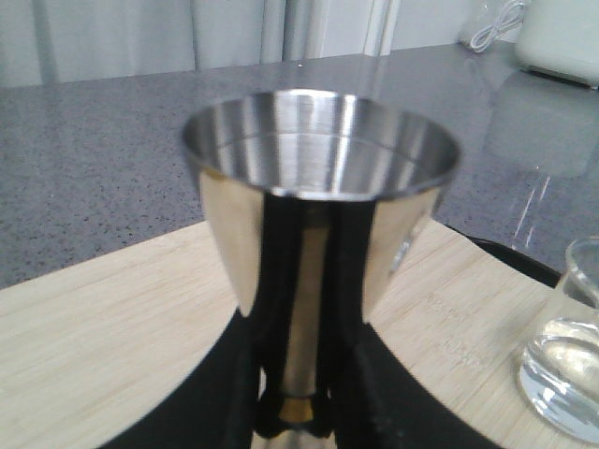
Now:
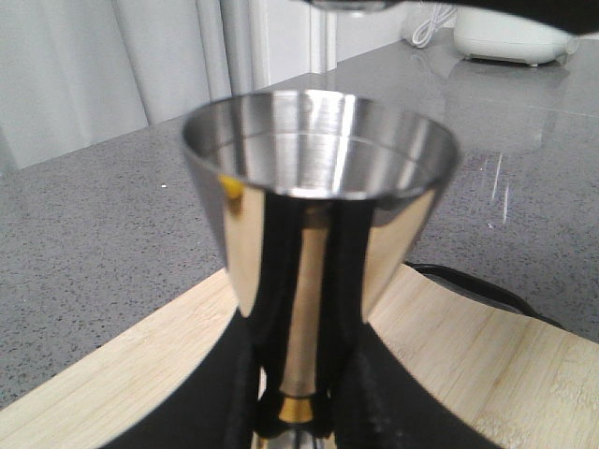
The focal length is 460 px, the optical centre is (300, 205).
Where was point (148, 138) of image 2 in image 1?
[194, 80]
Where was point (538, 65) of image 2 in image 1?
[597, 89]
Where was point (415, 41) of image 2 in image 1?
[472, 45]
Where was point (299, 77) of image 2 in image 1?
[351, 56]
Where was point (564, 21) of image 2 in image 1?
moved
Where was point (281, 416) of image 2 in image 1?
on the gripper
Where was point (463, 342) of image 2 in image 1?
[522, 316]
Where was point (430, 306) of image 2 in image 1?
[486, 276]
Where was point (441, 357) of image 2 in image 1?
[497, 325]
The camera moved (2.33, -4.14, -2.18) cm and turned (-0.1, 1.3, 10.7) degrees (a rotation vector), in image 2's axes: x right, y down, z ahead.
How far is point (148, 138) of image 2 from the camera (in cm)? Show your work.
In image 1: (194, 80)
Lens distortion: small
Without the rotation = (194, 80) rotated by (0.1, -1.3, -10.7) degrees = (161, 101)
Disparity in y = 101 - 138 = -37 px
Pixels from centre = 101 - 205 = -104 px
Depth = (focal length × move down - pixels from centre × move ahead) / disparity = (460 × (-4.14) - (-104) × (-2.18)) / (-37) = (-1904.4 - 226.72) / (-37) = -2131.12 / (-37) = 57.6 cm
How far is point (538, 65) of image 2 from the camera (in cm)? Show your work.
In image 1: (597, 89)
Lens distortion: small
Without the rotation = (597, 89) rotated by (0.1, -1.3, -10.7) degrees = (556, 38)
Disparity in y = 38 - 65 = -27 px
Pixels from centre = 38 - 205 = -167 px
Depth = (focal length × move down - pixels from centre × move ahead) / disparity = (460 × (-4.14) - (-167) × (-2.18)) / (-27) = (-1904.4 - 364.06) / (-27) = -2268.46 / (-27) = 84.0 cm
